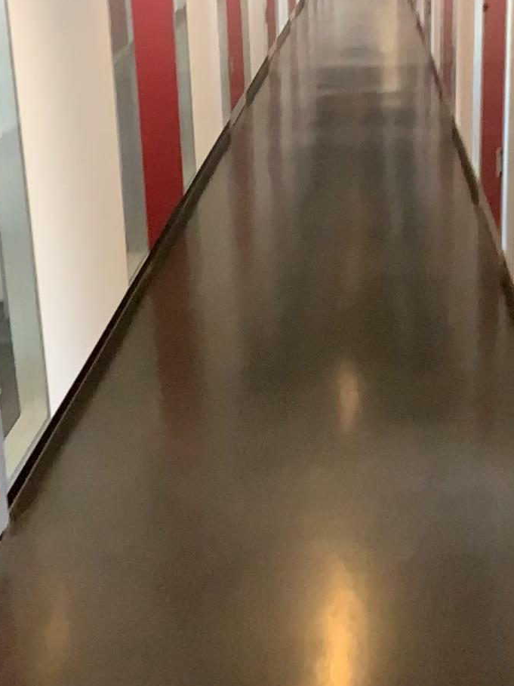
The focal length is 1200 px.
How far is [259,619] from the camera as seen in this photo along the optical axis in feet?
9.08

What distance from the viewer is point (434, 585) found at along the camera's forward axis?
2870 mm

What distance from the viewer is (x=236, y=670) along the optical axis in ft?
8.52

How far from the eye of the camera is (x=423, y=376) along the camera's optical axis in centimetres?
408

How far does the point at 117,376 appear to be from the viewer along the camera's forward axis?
4.15 metres

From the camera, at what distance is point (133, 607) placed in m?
2.83

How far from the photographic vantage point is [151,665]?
2.63 meters

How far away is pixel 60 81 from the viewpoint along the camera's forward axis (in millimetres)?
3822

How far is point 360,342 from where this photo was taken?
4394 millimetres

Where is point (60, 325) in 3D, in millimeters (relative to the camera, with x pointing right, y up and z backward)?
(-625, 57, -3812)
